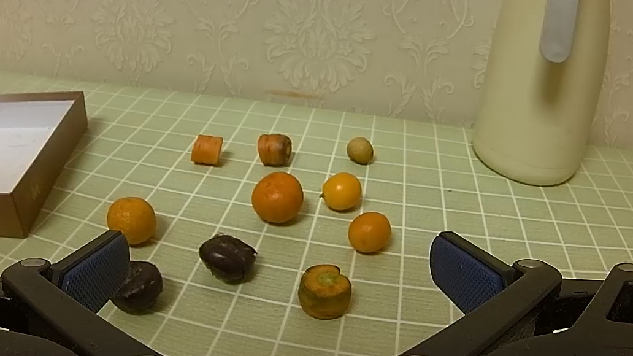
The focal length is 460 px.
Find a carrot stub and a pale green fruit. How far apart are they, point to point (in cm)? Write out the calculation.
Carrot stub: at (325, 290), depth ≈ 28.5 cm
Pale green fruit: at (360, 151), depth ≈ 46.2 cm
Difference across the image ≈ 9.6 cm
Depth difference = 46.2 - 28.5 = 17.7 cm
Total distance = √(difference across the image² + depth difference²) = √(9.6² + 17.7²) = 20.1 cm
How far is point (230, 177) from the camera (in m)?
0.443
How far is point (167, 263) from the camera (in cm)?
33.5
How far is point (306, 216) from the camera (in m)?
0.393
